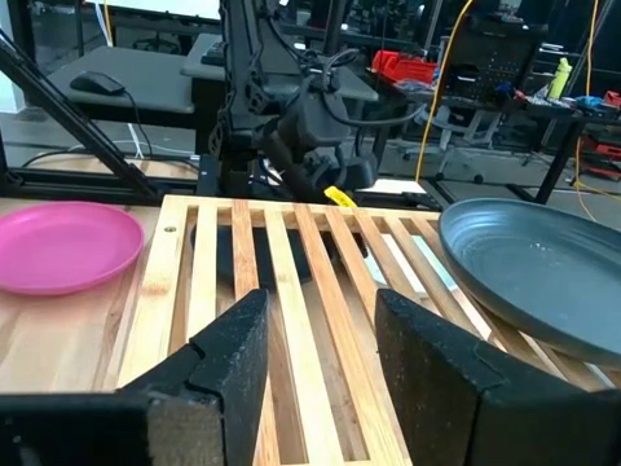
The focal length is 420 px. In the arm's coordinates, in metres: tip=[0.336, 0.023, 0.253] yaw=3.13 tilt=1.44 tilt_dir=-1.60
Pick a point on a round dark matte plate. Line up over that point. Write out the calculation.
Round dark matte plate: at (591, 291)
Going straight down, the gripper lands: below the image
Error right in the image ≈ 0.218 m
Error up in the image ≈ 0.156 m
Image right, in the arm's axes = (cos(yaw), sin(yaw)) = (cos(3.13), sin(3.13)) = (-1.000, 0.012)
Image up, in the arm's axes = (-sin(yaw), cos(yaw)) = (-0.012, -1.000)
Move = error right * image right + error up * image up = 0.218 * (-1.000, 0.012) + 0.156 * (-0.012, -1.000) = (-0.220, -0.153) m
Target = tip + move = (0.336, 0.023) + (-0.220, -0.153) = (0.116, -0.130) m
Distance to move = sqrt((-0.220)^2 + (-0.153)^2) = 0.268 m
Lined up before moving (within 0.02 m)? 0.268 >= 0.02, so no
